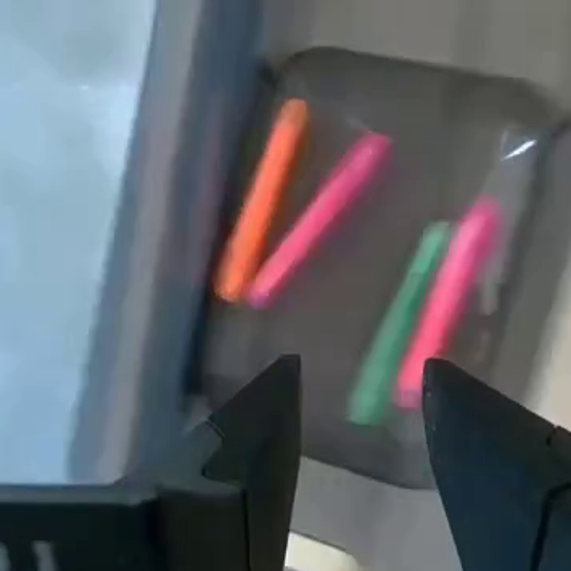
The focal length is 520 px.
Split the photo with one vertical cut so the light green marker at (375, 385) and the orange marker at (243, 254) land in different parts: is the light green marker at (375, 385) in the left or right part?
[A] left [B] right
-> B
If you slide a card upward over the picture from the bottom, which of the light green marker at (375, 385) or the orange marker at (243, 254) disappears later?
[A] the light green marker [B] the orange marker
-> B
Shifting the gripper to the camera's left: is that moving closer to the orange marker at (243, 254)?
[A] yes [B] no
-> A
